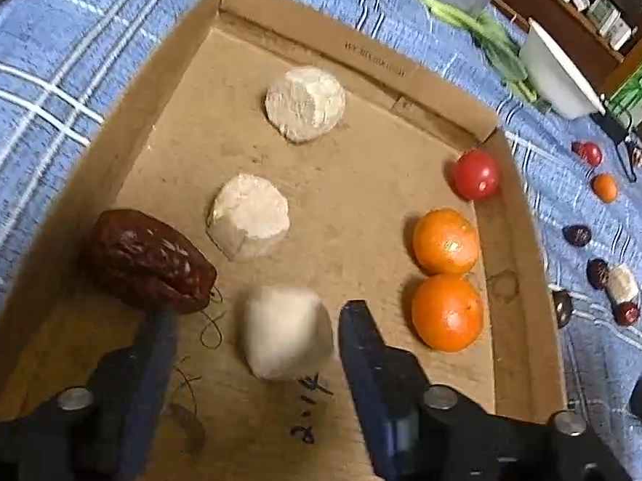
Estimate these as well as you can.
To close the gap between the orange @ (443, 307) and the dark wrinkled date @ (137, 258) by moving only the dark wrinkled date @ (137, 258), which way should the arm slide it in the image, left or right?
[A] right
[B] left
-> A
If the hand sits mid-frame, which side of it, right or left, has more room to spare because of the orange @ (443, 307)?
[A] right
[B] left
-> B
